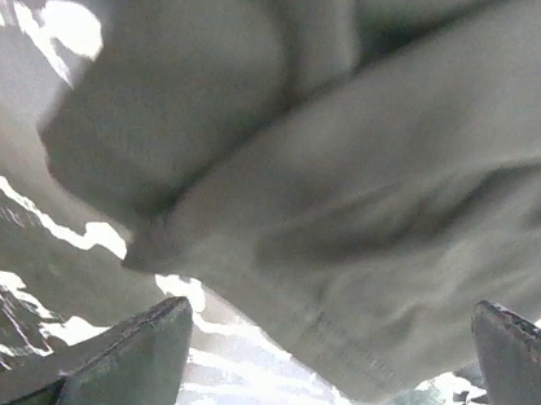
In the pointing direction, the distance still to close between the jaws and the cloth at <372, 132> is 2.8 centimetres.
In the photo, the cloth at <372, 132> is found to the right of the gripper.
